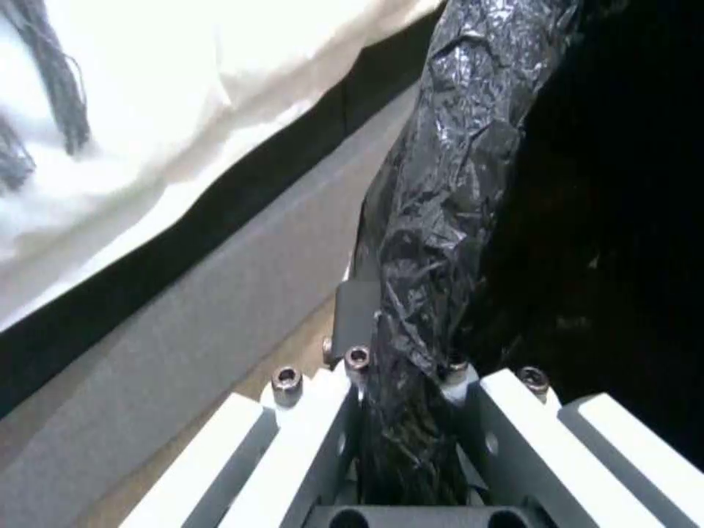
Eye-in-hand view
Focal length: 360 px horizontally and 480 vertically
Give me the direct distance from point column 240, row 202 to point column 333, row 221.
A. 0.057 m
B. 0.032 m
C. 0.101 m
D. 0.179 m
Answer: D
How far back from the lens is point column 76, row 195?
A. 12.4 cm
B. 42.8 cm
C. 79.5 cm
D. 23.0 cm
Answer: D
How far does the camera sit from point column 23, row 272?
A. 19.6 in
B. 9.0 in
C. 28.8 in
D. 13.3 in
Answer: B
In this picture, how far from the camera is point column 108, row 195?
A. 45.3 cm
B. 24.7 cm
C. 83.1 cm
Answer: B
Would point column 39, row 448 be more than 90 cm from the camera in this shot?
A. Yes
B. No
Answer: B
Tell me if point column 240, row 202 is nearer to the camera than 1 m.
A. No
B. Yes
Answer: B
